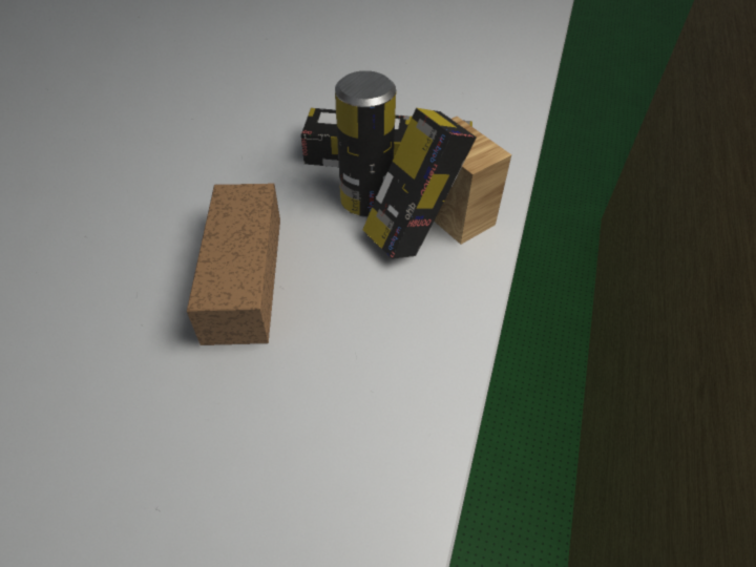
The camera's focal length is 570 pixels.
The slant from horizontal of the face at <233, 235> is 0 deg.
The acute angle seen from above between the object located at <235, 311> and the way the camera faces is 3 deg.
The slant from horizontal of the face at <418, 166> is 63 deg.
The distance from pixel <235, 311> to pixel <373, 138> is 19.2 cm.
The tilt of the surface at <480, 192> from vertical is 0 deg.
